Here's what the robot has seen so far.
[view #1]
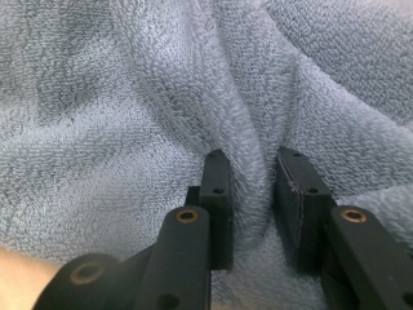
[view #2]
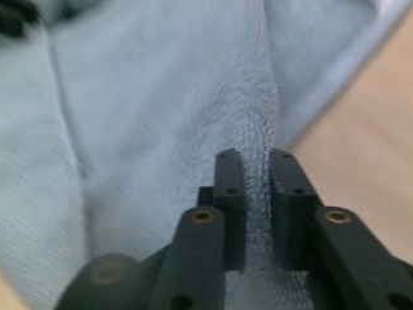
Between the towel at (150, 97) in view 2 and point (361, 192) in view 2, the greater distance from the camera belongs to the towel at (150, 97) in view 2.
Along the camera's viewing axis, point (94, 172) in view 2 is 0.185 m out.
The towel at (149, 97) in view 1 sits 0.126 m from the camera.
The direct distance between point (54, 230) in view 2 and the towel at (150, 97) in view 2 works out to 0.103 m.
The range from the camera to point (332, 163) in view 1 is 0.096 m.
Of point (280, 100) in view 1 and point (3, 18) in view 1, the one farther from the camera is point (3, 18) in view 1.
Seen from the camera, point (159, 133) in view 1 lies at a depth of 0.127 m.
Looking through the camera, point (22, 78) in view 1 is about 0.133 m away.
